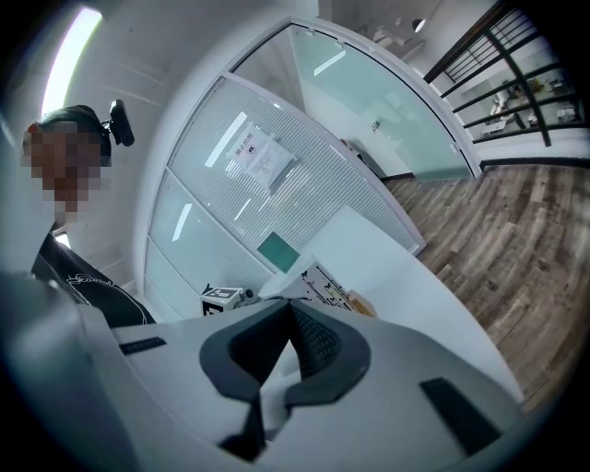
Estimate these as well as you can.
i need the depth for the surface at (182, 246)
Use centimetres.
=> 138.2 centimeters
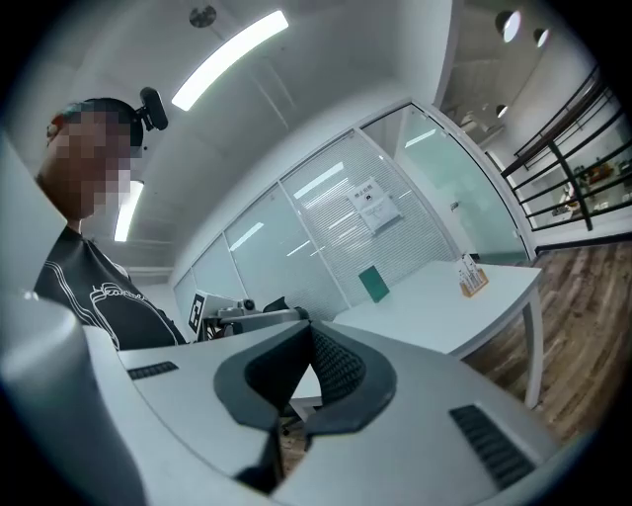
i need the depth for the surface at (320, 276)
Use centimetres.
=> 148.8 centimeters
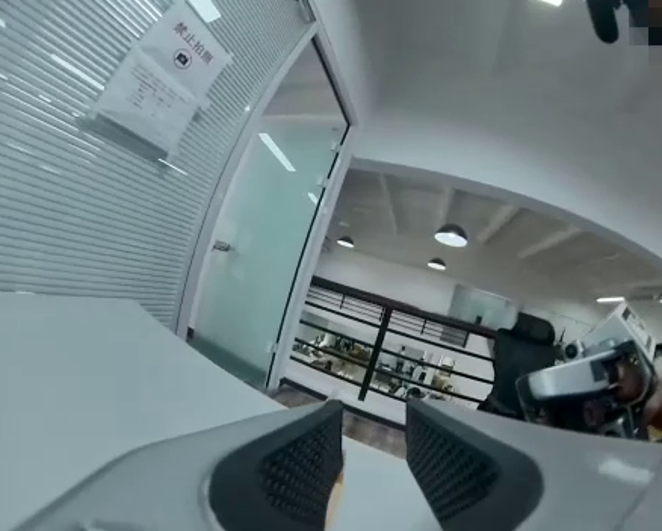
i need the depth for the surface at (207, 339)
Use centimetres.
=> 202.7 centimeters
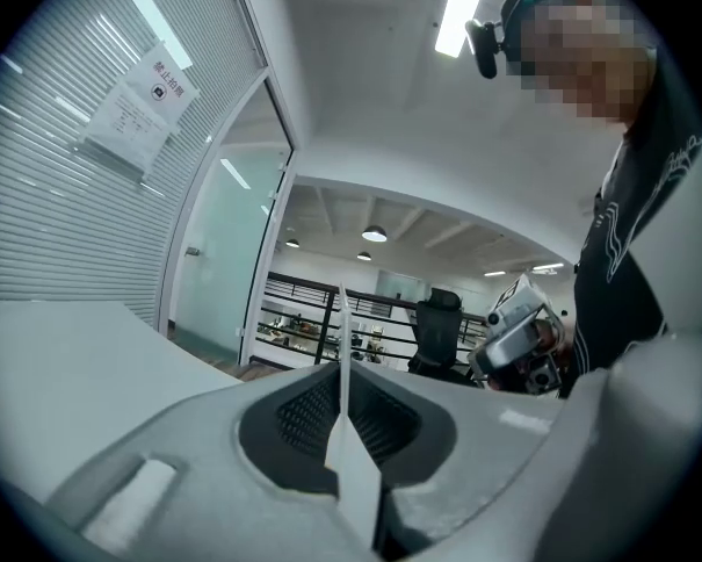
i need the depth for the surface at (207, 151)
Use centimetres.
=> 62.0 centimeters
